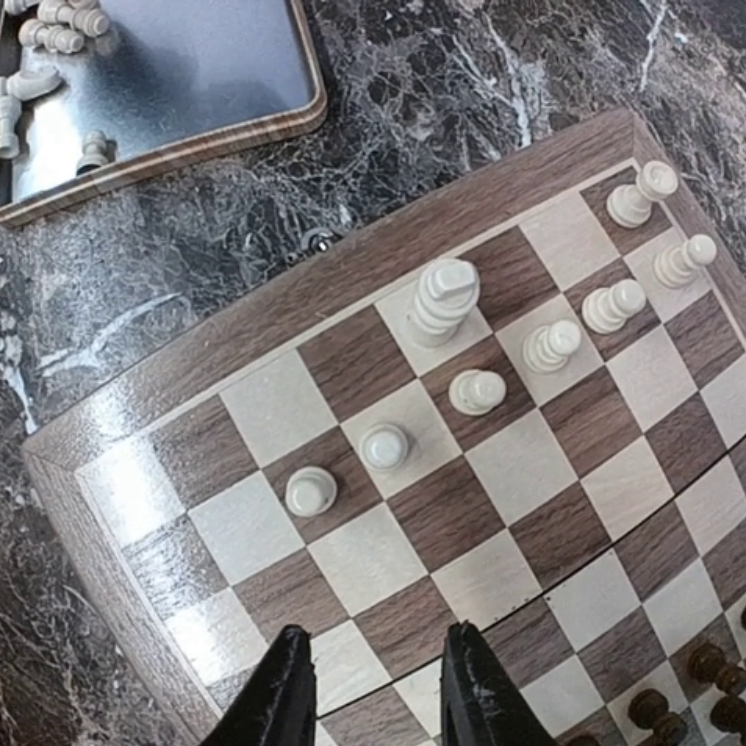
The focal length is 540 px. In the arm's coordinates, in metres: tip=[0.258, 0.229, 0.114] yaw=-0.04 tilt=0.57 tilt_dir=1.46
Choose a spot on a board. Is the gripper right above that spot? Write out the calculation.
Board: pixel (643, 476)
Spot straight below the gripper: (369, 561)
Offset right in the image ≈ 0.100 m
Offset up in the image ≈ 0.026 m
Image right, in the arm's axes = (cos(yaw), sin(yaw)) = (cos(-0.04), sin(-0.04)) = (0.999, -0.040)
Image up, in the arm's axes = (-sin(yaw), cos(yaw)) = (0.040, 0.999)
Move = offset right × image right + offset up × image up = 0.100 × (0.999, -0.040) + 0.026 × (0.040, 0.999) = (0.101, 0.022) m
Target = tip + move = (0.258, 0.229) + (0.101, 0.022) = (0.359, 0.251) m
Length of the move = √(0.101² + 0.022²) = 0.103 m
Lined up (within 0.02 m)? 0.103 ≥ 0.02, so no
